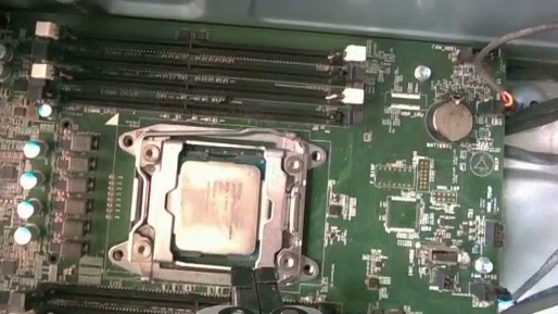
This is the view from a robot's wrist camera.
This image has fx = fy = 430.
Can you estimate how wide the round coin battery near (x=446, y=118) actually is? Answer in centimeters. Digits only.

2.4

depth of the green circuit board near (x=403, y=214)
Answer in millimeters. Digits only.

215

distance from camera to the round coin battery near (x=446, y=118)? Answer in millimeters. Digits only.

212

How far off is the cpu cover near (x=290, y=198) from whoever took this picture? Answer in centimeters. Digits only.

20.8

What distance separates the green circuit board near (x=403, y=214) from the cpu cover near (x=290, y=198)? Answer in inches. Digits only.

2.3

